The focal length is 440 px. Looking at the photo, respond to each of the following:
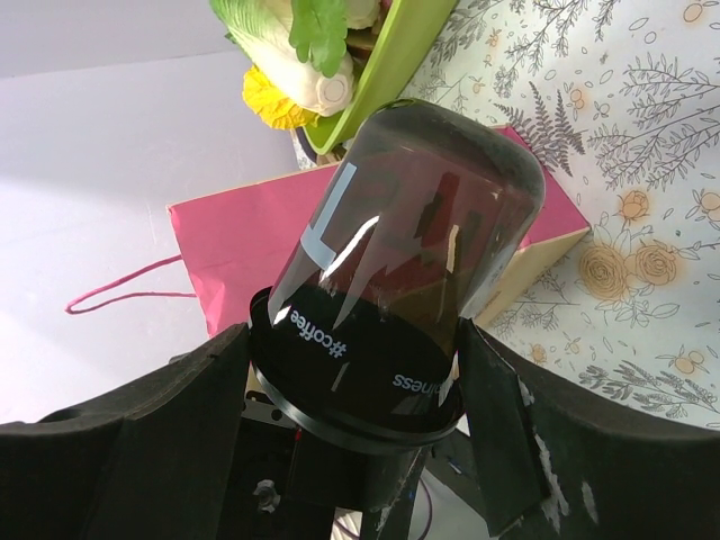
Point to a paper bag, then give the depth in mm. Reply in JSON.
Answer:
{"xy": [224, 253], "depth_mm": 253}

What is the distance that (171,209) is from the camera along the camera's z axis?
0.264 m

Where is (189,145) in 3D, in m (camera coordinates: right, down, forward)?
(-0.363, -0.275, 0.935)

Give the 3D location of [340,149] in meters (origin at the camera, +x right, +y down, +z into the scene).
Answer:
(-0.026, -0.165, 0.581)

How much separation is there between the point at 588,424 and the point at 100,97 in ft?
3.445

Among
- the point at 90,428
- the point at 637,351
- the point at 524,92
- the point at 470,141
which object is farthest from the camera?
the point at 524,92

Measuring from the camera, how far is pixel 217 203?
27.3 cm

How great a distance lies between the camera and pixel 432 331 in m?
0.131

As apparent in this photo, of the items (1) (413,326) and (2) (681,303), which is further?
(2) (681,303)

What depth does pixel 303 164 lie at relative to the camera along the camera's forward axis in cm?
93.9

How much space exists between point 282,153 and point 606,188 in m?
0.816

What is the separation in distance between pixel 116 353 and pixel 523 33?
0.917 meters

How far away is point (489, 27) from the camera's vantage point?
0.350 m

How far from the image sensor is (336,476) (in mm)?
213

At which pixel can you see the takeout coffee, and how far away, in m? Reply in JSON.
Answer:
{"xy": [393, 293], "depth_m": 0.126}

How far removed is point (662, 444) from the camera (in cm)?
4.7

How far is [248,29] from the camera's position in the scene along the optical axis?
445 mm

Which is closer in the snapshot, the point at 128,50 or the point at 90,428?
the point at 90,428

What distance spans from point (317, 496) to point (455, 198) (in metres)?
0.167
